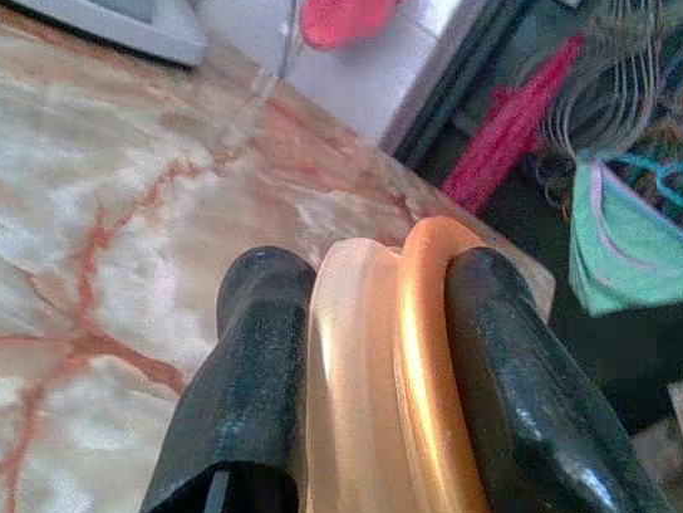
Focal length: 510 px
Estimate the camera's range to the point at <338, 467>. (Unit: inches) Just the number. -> 2.7
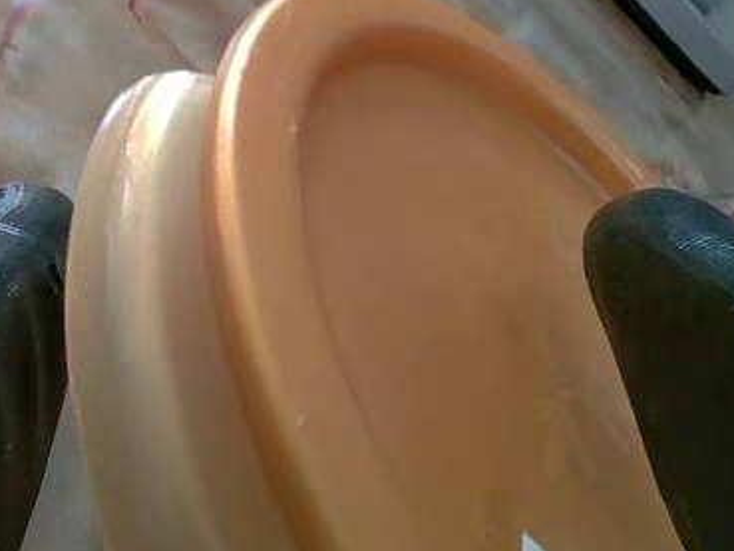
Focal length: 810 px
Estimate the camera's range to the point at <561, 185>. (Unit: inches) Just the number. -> 6.2
